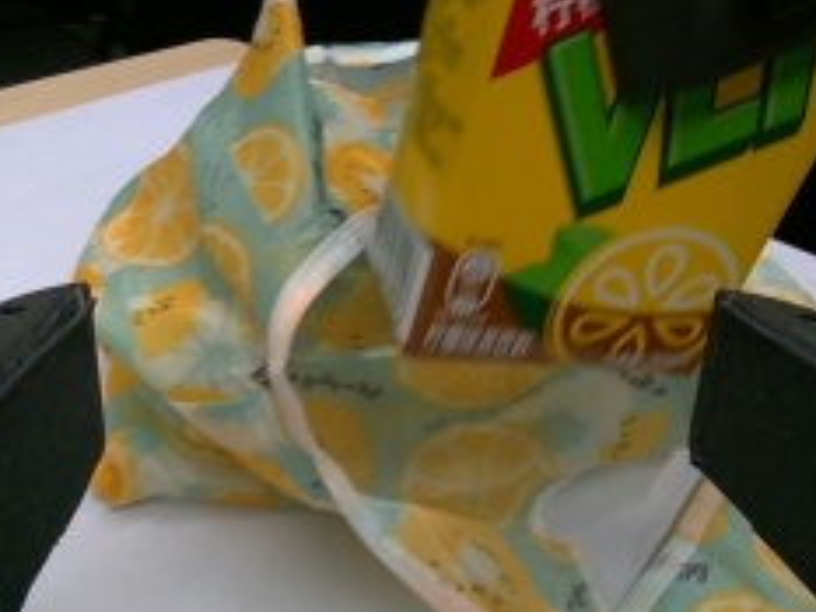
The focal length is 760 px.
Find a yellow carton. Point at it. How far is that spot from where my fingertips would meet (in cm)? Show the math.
Where the fingertips would meet: pixel (417, 342), depth: about 11.2 cm
Yellow carton: pixel (590, 201), depth: about 12.8 cm
Ahead = object depth - fingertip depth = 12.8 - 11.2 = 1.6 cm
Right of the fingertips: about 3.0 cm
Down from the fingertips: about -2.4 cm
Straight-line distance = sqrt(ahead^2 + right^2 + down^2) = sqrt(1.6^2 + 3.0^2 + (-2.4)^2) = 4.2 cm
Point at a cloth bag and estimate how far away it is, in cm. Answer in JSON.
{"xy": [271, 403], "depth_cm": 18.6}
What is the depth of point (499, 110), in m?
0.118
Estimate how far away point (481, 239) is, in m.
0.130
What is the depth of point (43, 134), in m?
0.432
